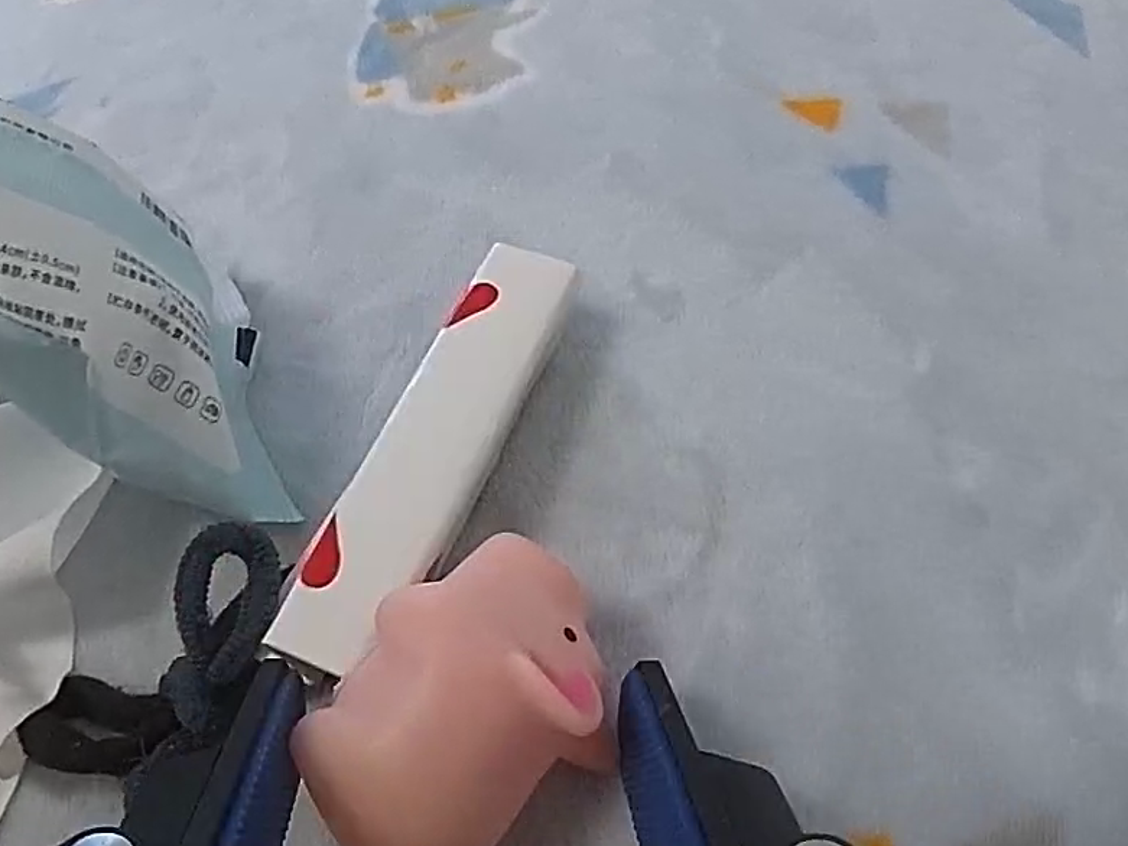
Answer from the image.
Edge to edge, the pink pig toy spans 3.9cm.
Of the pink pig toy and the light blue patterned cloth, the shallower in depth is the pink pig toy.
